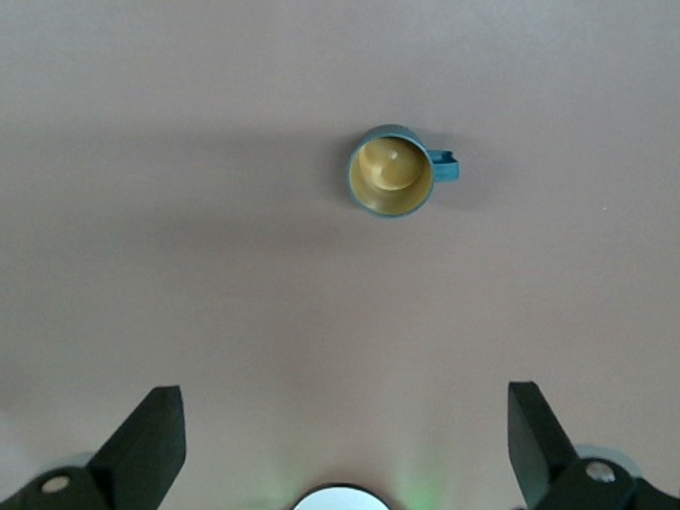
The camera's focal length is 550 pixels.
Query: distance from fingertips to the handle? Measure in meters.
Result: 0.433m
